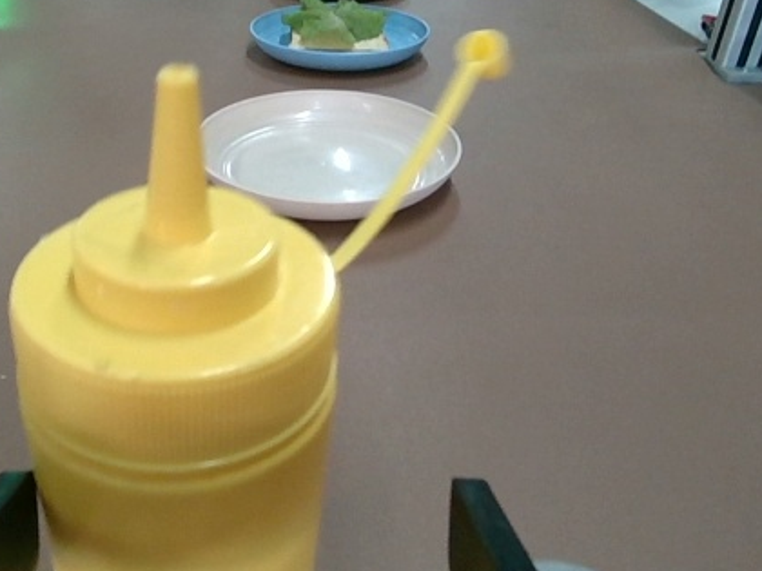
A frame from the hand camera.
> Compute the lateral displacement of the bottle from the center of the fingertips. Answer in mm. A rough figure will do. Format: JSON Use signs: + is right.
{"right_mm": -8}
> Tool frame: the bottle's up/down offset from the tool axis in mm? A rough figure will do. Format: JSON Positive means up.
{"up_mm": 41}
